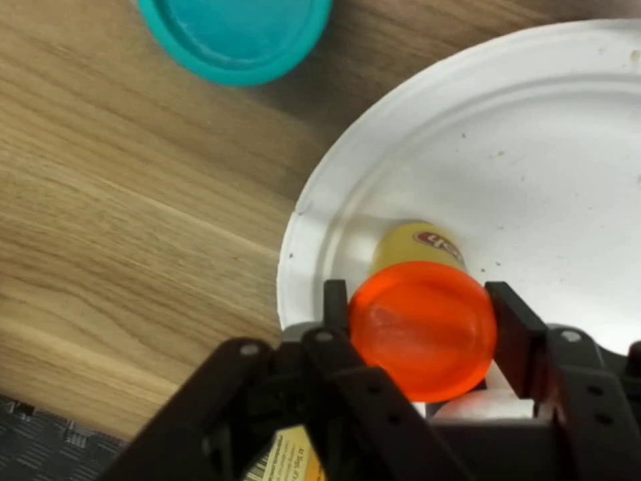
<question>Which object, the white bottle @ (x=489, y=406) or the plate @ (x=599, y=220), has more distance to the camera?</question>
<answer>plate</answer>
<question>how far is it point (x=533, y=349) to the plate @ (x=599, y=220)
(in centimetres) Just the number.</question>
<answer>8.9</answer>
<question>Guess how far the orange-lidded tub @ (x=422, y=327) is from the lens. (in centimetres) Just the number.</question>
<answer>16.2</answer>
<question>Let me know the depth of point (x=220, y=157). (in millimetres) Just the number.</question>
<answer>204</answer>
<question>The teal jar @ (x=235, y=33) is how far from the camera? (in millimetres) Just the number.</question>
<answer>132</answer>
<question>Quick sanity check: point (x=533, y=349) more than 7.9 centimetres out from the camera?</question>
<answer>yep</answer>
